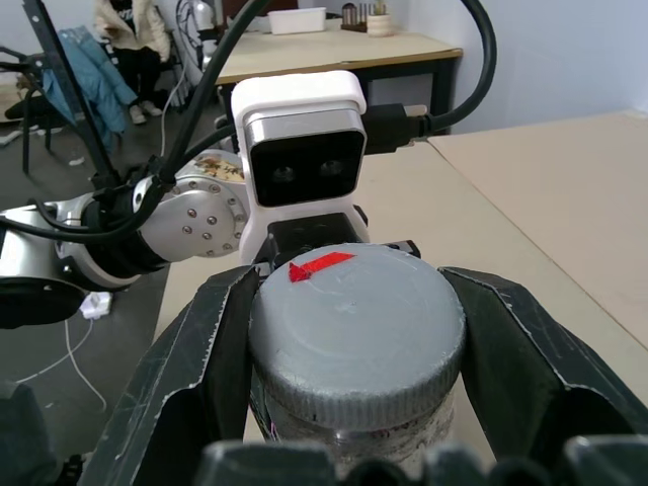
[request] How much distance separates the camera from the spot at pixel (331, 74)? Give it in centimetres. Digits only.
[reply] 14.5
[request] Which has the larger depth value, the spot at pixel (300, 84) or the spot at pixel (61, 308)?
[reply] spot at pixel (61, 308)
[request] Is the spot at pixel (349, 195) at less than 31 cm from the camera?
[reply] Yes
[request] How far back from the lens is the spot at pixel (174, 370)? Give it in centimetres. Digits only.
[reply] 6.1
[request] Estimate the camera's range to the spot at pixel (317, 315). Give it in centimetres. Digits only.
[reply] 8.7
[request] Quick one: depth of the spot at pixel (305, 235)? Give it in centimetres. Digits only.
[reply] 16.4
